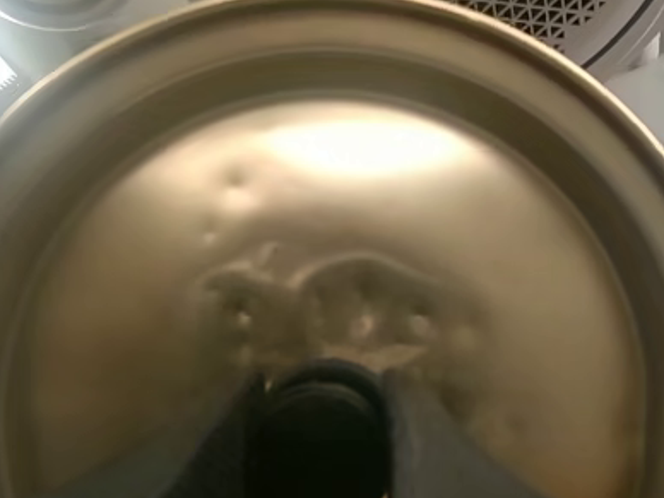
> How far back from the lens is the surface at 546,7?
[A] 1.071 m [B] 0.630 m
[A] 1.071 m
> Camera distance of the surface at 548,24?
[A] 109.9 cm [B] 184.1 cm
[A] 109.9 cm
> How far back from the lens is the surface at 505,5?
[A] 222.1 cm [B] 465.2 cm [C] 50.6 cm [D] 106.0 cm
[D] 106.0 cm
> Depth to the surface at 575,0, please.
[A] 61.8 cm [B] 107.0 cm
[B] 107.0 cm
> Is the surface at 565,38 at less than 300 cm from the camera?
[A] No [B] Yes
[B] Yes
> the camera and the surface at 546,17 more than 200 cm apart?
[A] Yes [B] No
[B] No
